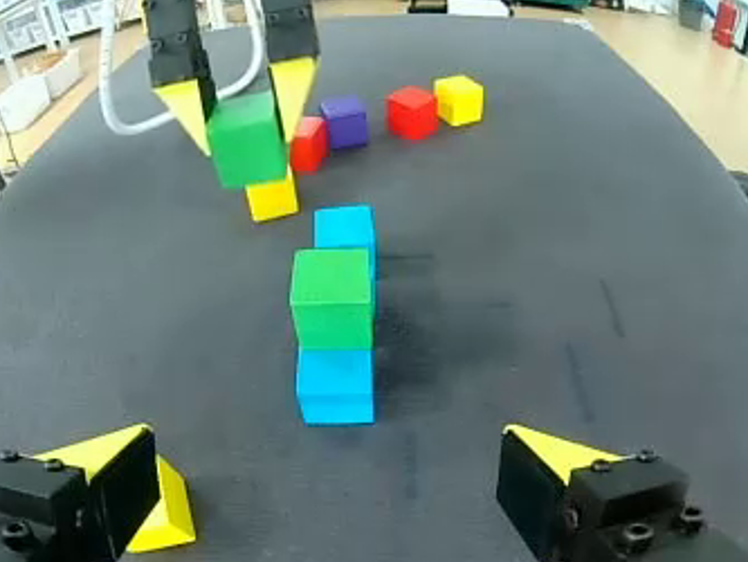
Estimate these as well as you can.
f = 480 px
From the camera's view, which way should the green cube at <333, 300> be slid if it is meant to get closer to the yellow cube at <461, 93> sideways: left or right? right
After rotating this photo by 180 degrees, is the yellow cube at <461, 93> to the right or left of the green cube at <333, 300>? left
